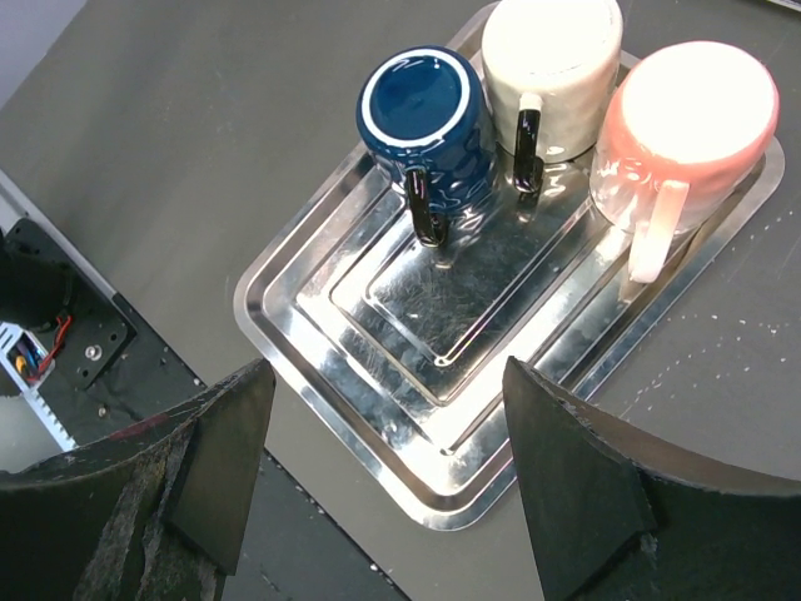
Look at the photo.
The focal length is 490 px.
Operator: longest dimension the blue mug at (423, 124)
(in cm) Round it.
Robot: 11
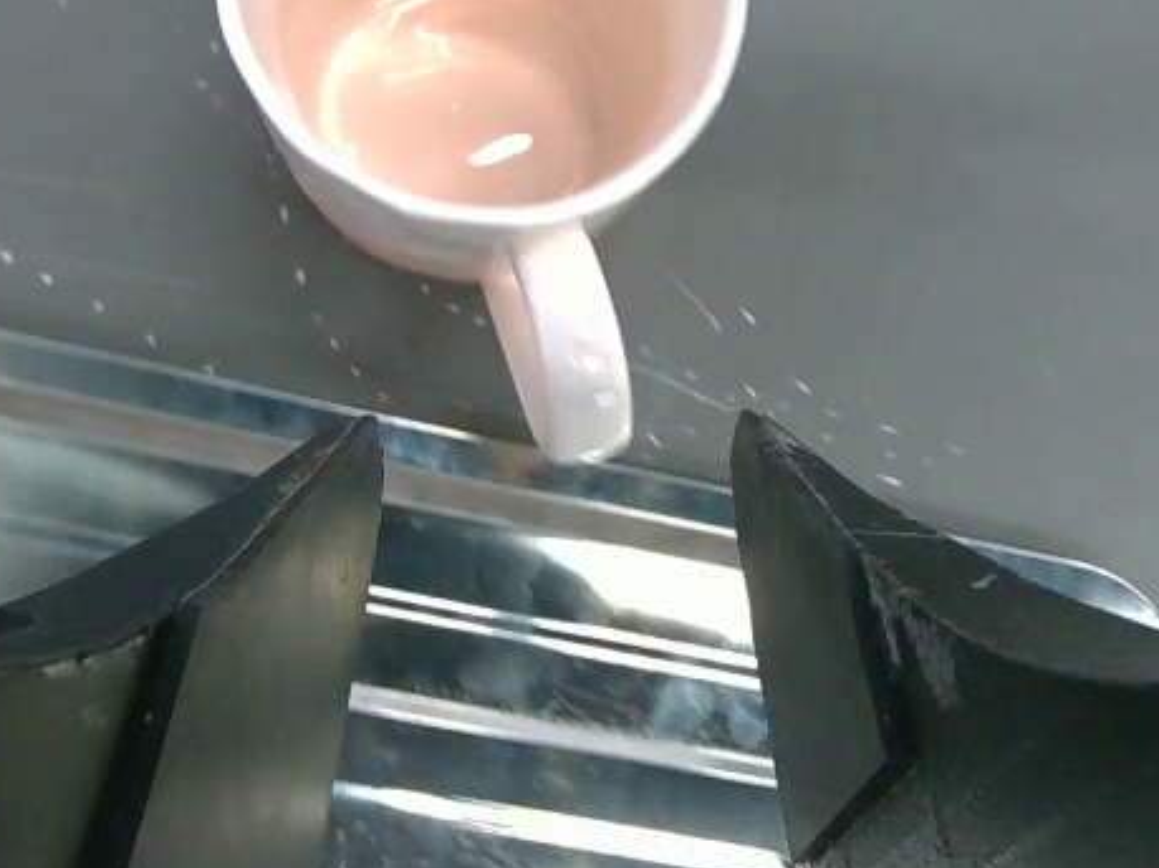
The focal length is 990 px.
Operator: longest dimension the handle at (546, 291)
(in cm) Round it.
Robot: 4
